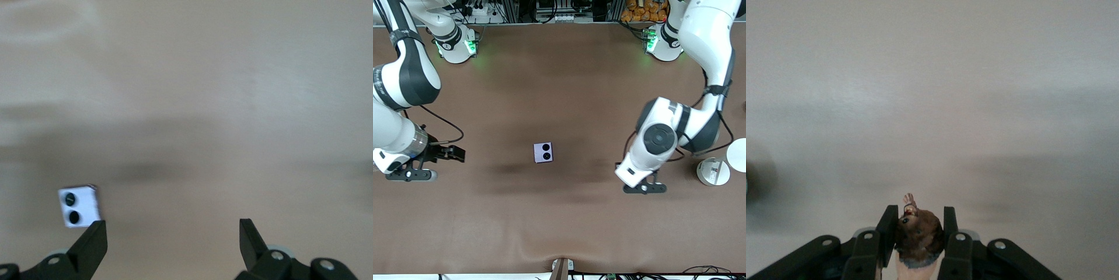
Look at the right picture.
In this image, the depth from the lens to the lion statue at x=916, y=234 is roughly 13.6 centimeters.
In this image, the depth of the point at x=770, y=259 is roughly 38.0 centimeters.
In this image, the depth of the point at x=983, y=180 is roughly 31.9 centimeters.
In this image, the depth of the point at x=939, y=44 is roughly 29.3 centimeters.
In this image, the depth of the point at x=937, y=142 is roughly 31.6 centimeters.
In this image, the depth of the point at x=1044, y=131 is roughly 29.9 centimeters.
